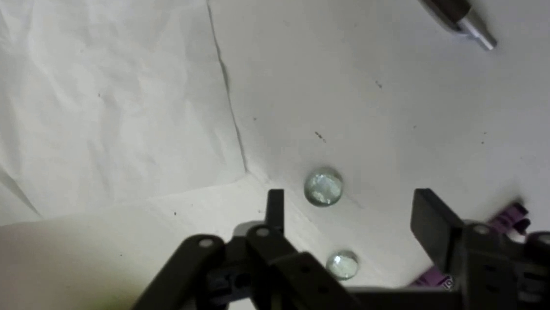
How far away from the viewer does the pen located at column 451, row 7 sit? The pen located at column 451, row 7 lies at roughly 15.5 cm from the camera.
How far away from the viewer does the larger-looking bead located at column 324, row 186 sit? The larger-looking bead located at column 324, row 186 lies at roughly 19.2 cm from the camera.
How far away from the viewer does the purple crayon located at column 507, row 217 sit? The purple crayon located at column 507, row 217 lies at roughly 19.9 cm from the camera.
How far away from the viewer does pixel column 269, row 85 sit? Pixel column 269, row 85 lies at roughly 17.2 cm from the camera.
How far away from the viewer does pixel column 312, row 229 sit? Pixel column 312, row 229 lies at roughly 20.2 cm from the camera.
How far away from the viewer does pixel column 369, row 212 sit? Pixel column 369, row 212 lies at roughly 19.9 cm from the camera.
